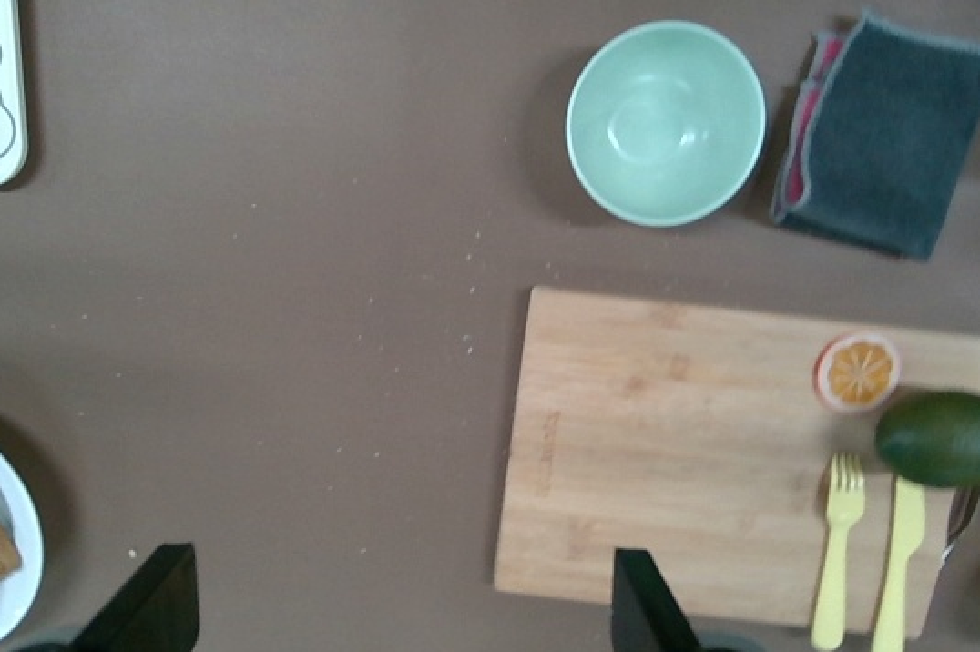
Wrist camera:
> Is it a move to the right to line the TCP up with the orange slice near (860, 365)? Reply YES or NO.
YES
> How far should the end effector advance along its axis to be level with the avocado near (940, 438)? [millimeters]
About 274 mm.
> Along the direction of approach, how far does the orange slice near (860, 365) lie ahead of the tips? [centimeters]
The orange slice near (860, 365): 32.2 cm.
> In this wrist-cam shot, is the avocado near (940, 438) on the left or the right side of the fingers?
Confirmed: right.
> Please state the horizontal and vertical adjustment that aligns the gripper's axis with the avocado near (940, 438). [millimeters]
You'd move 321 mm right and 55 mm down.
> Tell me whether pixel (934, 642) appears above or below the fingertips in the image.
Pixel (934, 642) appears below the fingertips in the image.
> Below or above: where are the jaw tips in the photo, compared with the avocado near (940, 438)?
In the photo, the jaw tips are below the avocado near (940, 438).
